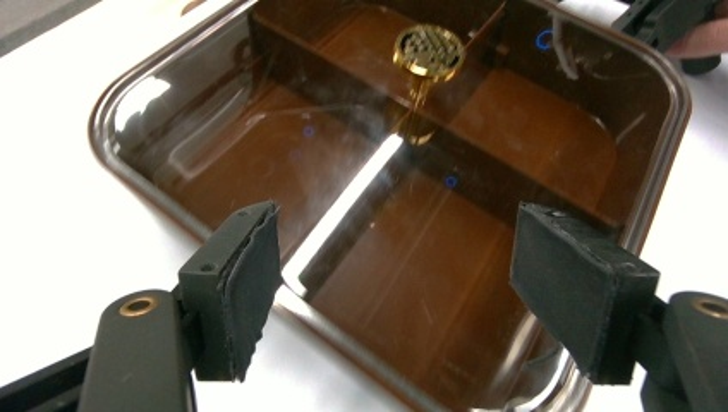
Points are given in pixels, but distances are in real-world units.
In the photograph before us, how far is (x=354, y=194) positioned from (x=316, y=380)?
0.353 feet

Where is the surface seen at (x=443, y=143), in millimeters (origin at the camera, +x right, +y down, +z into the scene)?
(46, -37, 217)

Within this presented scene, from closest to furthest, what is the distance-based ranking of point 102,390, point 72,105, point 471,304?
point 102,390 → point 471,304 → point 72,105

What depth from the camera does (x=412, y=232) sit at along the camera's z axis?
22.6 cm

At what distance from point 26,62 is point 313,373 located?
0.997ft

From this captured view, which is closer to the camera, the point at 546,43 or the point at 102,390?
the point at 102,390

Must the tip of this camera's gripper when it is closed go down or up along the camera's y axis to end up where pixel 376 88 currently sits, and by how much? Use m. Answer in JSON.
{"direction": "up", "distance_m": 0.076}

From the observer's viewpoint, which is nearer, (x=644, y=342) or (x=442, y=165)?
(x=644, y=342)

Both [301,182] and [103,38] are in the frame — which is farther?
[103,38]

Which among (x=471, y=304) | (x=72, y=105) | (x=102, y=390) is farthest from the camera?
(x=72, y=105)

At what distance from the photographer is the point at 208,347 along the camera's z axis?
0.07m

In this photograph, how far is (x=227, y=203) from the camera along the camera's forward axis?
22.6 cm

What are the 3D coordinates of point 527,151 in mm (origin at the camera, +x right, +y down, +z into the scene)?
(113, -38, 257)

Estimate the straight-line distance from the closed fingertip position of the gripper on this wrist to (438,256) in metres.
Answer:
0.11

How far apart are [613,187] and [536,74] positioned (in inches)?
4.20

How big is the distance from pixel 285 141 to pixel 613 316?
215 millimetres

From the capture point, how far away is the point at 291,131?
0.25 meters

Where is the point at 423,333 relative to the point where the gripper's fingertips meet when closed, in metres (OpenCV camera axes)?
(0.022, 0.061, 0.087)

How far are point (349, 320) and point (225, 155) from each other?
0.431 feet

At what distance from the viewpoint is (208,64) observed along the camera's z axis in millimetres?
231

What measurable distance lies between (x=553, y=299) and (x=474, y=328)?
0.13m

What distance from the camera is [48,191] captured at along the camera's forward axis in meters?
0.23

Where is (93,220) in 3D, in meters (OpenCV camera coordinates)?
(-0.161, 0.008, 0.220)

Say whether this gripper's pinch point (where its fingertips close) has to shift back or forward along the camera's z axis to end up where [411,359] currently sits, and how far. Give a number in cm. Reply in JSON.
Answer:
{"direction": "forward", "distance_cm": 8.0}

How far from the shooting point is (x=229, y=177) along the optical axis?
0.23 meters

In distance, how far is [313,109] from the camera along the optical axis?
262 mm

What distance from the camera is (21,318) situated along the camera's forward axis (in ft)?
0.64
